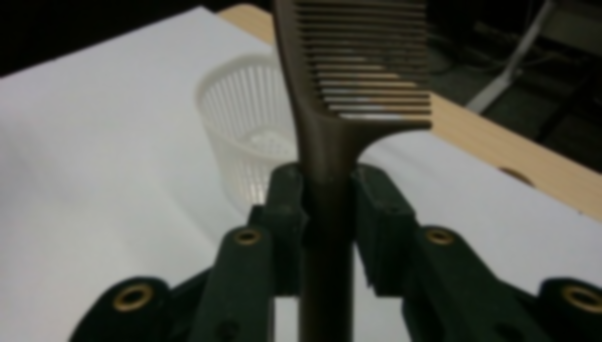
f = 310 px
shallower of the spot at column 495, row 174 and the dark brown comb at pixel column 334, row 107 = dark brown comb at pixel column 334, row 107
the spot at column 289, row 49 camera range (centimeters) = 8
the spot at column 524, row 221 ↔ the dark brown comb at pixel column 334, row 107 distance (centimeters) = 28
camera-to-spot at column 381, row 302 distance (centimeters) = 23
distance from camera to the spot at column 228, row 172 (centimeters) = 25
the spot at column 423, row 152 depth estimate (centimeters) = 32
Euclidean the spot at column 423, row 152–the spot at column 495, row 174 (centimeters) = 7
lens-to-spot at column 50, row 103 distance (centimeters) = 38
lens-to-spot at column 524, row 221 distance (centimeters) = 27
